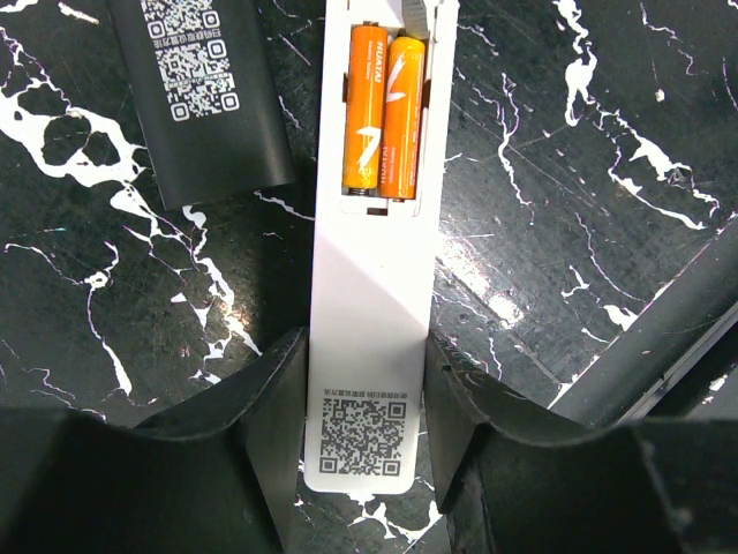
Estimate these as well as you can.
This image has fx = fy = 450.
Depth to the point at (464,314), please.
approx. 15.7 cm
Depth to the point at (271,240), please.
approx. 14.5 cm
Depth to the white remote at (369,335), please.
approx. 13.2 cm
